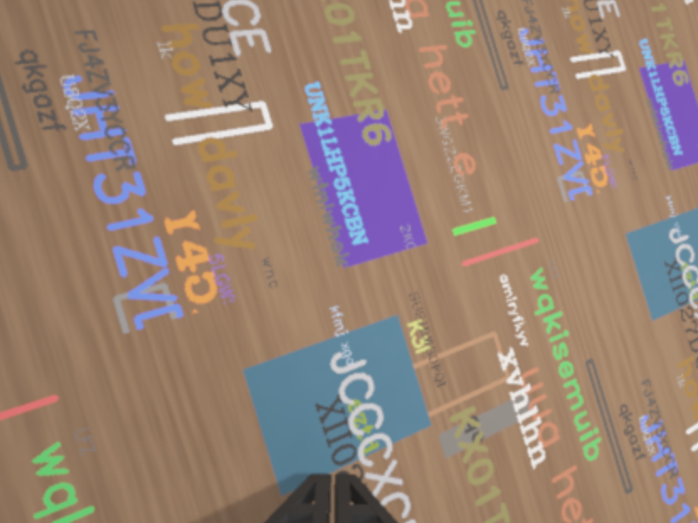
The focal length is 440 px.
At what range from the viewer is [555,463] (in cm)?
15.2

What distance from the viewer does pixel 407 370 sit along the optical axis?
0.454 ft

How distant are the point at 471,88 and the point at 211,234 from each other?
0.351 feet

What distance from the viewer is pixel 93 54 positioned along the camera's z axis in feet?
0.395

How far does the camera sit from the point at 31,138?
0.369 feet

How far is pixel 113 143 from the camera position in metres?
0.119

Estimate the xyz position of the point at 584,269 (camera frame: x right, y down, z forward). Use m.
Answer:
(0.090, 0.003, 0.168)

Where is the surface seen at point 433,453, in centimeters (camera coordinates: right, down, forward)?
(2.7, 6.1, 13.7)

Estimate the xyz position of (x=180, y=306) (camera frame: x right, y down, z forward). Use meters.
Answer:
(-0.045, 0.012, 0.119)

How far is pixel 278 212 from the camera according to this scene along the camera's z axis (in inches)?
5.17

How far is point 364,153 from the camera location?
0.143 meters

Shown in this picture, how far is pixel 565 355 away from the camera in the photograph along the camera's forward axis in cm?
16.0

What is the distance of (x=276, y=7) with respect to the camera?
0.140m
